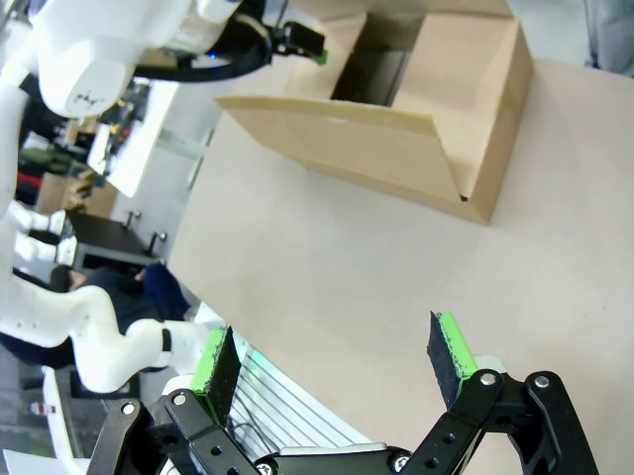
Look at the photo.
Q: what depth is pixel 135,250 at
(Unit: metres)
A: 2.744
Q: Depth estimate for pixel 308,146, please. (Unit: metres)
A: 0.468
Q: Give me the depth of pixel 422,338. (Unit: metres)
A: 0.450
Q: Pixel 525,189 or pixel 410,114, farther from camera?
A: pixel 525,189
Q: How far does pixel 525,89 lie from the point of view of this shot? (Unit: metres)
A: 0.397
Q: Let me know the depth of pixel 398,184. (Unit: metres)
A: 0.421
